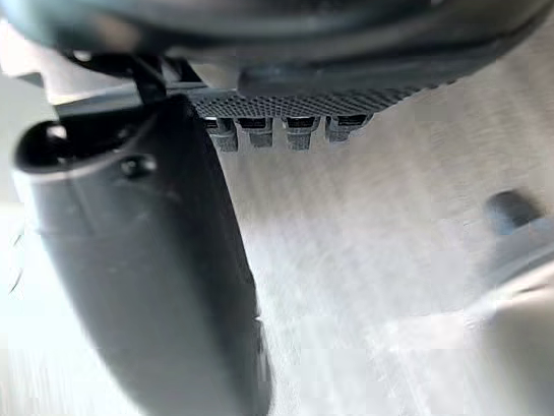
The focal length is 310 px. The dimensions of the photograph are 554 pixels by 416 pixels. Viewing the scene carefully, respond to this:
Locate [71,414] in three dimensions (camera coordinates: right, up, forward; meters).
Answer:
(-0.761, -0.766, 1.119)

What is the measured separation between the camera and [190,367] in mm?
65

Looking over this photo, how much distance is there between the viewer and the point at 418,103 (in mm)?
609

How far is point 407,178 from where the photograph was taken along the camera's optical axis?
611mm

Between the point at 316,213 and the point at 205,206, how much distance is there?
655 mm

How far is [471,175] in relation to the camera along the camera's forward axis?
1.830ft

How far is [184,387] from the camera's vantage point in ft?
0.22

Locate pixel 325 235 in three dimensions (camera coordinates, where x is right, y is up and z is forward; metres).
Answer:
(0.111, -0.062, 0.691)

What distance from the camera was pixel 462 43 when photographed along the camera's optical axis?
0.05 meters

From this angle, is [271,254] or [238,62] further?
[271,254]

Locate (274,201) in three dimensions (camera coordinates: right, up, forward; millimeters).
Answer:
(-5, 15, 765)

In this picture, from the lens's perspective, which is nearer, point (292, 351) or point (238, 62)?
point (238, 62)

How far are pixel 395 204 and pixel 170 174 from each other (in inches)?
24.56

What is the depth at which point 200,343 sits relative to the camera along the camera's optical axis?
0.06 m

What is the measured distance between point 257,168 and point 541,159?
1.872 ft

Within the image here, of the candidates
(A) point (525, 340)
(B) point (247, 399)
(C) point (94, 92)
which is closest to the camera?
(C) point (94, 92)

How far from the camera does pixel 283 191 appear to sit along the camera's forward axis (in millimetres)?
755

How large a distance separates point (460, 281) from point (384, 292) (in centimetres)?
13.7

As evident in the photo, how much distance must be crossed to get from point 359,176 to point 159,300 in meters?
0.64

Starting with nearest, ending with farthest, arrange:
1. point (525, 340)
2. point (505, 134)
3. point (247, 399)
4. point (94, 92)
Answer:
point (94, 92)
point (247, 399)
point (525, 340)
point (505, 134)

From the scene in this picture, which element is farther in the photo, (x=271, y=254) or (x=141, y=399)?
(x=271, y=254)

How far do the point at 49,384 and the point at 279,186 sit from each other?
1.27 m

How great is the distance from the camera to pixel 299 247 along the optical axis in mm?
722
